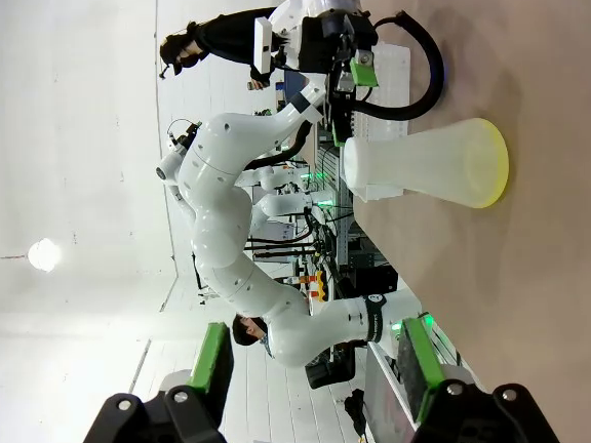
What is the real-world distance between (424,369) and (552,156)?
0.940 feet

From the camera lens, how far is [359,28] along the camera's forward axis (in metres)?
0.351

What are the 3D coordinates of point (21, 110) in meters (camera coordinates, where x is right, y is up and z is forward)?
(-3.386, 1.402, 3.538)

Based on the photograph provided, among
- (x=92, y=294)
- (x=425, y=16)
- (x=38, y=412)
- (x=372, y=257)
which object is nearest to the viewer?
(x=425, y=16)

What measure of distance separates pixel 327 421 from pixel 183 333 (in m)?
1.835

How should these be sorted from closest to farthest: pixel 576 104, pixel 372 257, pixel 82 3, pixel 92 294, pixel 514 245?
pixel 576 104, pixel 514 245, pixel 372 257, pixel 82 3, pixel 92 294

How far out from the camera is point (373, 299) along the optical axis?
89.9 centimetres

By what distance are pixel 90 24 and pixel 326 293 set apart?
4056mm

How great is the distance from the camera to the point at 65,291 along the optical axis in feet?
13.843

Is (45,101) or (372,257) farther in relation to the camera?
(45,101)

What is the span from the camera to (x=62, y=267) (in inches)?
163.81

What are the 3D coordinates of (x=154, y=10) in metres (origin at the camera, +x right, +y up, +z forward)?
(-1.648, 2.465, 3.621)

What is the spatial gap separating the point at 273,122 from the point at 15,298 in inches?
202.07

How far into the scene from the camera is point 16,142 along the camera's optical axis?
3623 mm

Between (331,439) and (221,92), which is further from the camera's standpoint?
(221,92)

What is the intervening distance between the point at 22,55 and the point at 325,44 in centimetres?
486.0

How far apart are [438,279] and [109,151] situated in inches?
169.62

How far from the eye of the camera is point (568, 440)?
0.770ft

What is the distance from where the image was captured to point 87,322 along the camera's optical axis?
3.725 metres

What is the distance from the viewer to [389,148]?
36.6 centimetres

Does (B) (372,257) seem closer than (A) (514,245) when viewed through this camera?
No

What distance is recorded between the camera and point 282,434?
260.1 cm

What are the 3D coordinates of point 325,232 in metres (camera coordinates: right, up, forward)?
(0.177, -0.062, 2.156)
